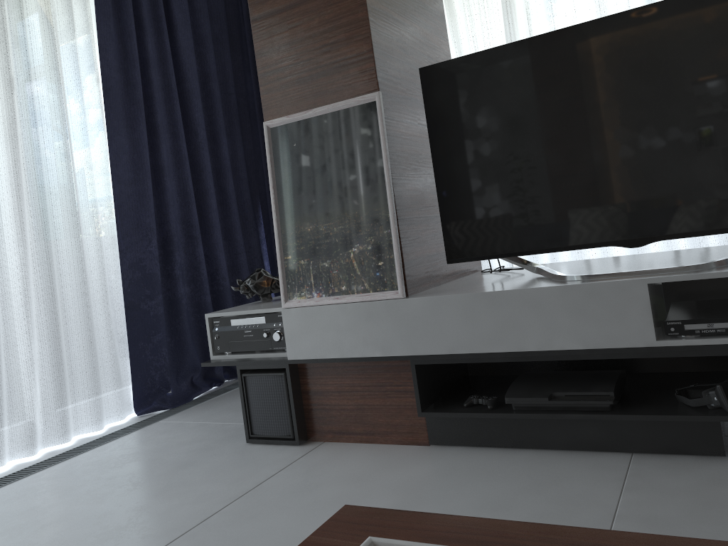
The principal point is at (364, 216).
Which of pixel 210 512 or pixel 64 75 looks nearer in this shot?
pixel 210 512

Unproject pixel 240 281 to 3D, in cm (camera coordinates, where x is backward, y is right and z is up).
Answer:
(-272, -53, -28)

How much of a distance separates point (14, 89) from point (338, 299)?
5.81 ft

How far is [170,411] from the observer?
10.2 ft

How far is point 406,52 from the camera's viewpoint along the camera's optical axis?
2.40 metres

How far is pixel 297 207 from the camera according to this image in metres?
2.30

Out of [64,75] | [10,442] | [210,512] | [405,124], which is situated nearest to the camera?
[210,512]

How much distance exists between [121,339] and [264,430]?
1161 mm

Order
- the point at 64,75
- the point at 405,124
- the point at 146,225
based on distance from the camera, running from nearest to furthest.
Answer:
the point at 405,124 → the point at 64,75 → the point at 146,225

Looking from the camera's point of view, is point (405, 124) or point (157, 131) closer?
point (405, 124)

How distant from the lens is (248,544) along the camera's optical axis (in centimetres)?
157

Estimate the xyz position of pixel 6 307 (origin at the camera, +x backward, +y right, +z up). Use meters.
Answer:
(-2.66, -1.51, -0.38)

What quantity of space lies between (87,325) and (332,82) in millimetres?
1672

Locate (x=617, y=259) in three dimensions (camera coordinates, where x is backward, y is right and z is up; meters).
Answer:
(-2.40, 0.97, -0.16)

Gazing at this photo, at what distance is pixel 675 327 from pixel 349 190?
1090 millimetres

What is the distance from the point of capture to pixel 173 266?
135 inches

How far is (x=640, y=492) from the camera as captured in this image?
1556 mm

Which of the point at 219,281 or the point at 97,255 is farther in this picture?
the point at 219,281

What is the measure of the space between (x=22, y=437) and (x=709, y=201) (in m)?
2.72

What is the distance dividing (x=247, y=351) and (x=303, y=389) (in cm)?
34

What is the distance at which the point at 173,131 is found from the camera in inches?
140

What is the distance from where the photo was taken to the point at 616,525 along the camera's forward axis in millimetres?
1412

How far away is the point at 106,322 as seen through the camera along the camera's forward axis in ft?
9.99
